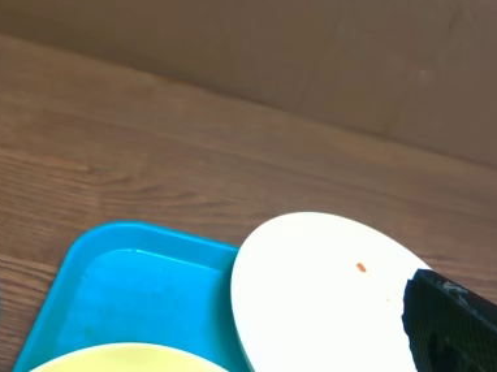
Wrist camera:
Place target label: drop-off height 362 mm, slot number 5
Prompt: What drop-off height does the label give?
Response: The label gives a drop-off height of 362 mm.

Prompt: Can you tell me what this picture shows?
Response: A blue tray with a white plate and a pale yellow rounded item at it sits on a brown wood-grain surface, with a dark object at the right edge.

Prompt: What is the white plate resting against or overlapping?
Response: The white plate overlaps the right side of the blue tray.

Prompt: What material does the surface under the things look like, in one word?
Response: Wood

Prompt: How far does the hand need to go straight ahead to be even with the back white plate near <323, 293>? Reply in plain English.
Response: Looks like 0.16 m.

